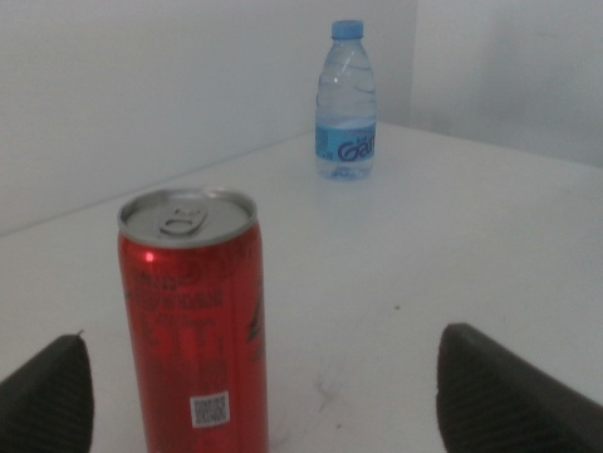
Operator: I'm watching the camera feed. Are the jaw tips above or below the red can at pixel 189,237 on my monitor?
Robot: below
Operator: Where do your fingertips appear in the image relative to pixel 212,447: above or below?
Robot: above
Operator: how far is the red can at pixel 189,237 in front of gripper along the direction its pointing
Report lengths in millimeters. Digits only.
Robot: 83
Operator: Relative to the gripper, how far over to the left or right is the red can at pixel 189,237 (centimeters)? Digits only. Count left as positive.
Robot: +2.4
